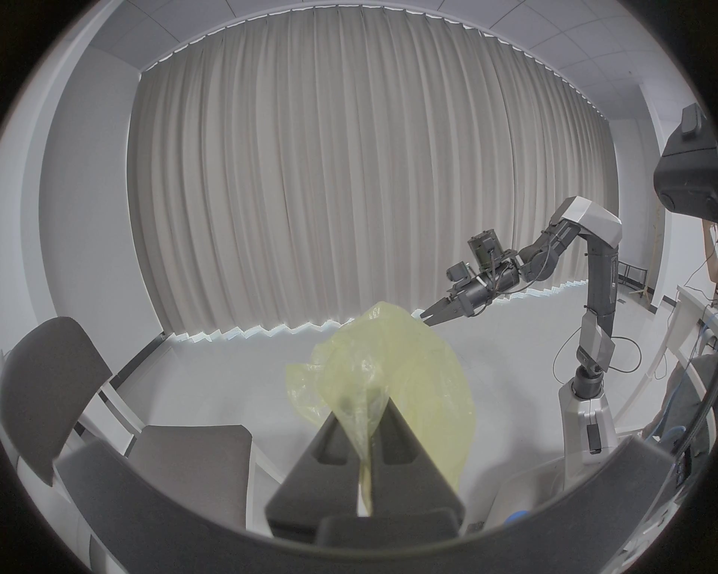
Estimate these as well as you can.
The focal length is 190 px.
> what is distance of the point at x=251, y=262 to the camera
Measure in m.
1.322 metres
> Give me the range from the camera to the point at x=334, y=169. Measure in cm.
119.8 centimetres
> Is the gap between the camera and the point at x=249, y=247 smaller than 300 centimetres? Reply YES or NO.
YES
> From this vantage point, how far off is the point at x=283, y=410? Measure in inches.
33.1 inches
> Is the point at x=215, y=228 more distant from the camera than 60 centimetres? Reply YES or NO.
YES
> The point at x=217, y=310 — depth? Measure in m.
1.411 metres
